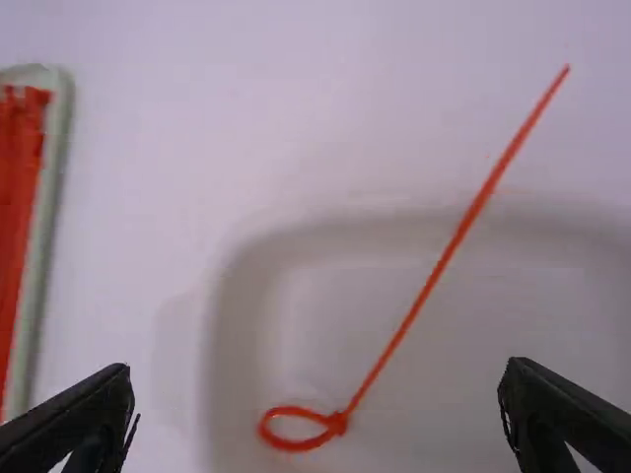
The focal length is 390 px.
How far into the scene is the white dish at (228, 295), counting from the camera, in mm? 182mm.
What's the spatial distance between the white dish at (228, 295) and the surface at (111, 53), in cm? 22.2cm.
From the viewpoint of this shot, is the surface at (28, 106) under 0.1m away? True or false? False.
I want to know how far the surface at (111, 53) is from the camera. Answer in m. 0.283m.
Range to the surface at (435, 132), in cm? 19.9cm.
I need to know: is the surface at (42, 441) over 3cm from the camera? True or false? True.
